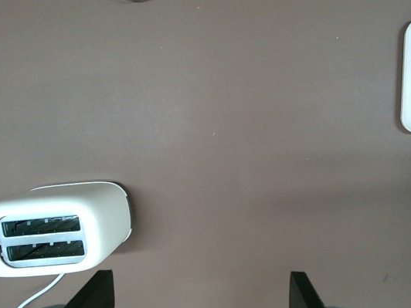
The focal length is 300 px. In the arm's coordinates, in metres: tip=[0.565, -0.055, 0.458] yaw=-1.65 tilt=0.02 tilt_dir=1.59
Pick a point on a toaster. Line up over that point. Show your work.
Toaster: at (52, 235)
Going straight down, the gripper lands at: (220, 186)
Gap right in the image ≈ -0.280 m
Gap up in the image ≈ -0.061 m
Image right, in the arm's axes = (cos(yaw), sin(yaw)) = (cos(-1.65), sin(-1.65)) = (-0.079, -0.997)
Image up, in the arm's axes = (-sin(yaw), cos(yaw)) = (0.997, -0.079)
Move = gap right × image right + gap up × image up = -0.280 × (-0.079, -0.997) + (-0.061) × (0.997, -0.079) = (-0.039, 0.284) m
New position = tip + move = (0.565, -0.055) + (-0.039, 0.284) = (0.526, 0.229) m
Length of the move = √((-0.039)² + 0.284²) = 0.287 m
Already lined up (within 0.02 m)? 0.287 ≥ 0.02, so no
